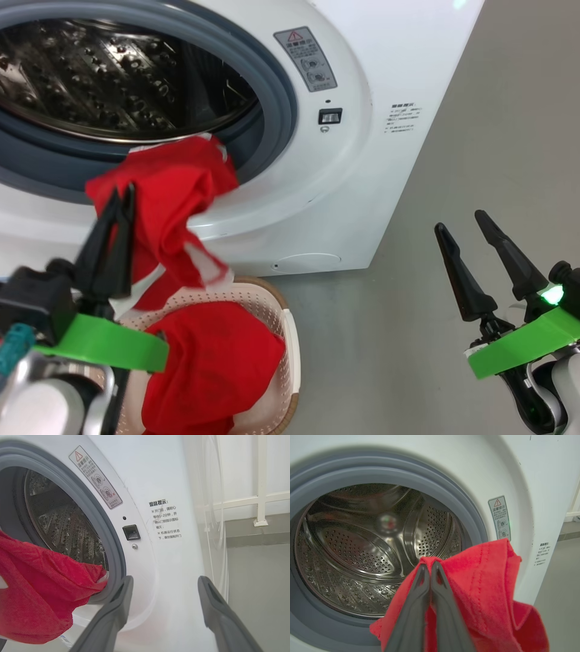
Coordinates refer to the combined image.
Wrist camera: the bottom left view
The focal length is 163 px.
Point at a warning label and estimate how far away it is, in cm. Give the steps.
Location: (96, 478)
Opposite edges: (74, 450), (118, 505)
Size in the image = √((118 − 74)² + (505 − 450)²) = 70 px
Real size ≈ 8.4 cm
Depth = focal length × real size ÷ size in the image = 163 × 8.4 ÷ 70 = 19.6 cm
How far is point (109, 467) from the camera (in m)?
0.19
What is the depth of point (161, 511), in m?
0.18
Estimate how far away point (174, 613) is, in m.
0.27
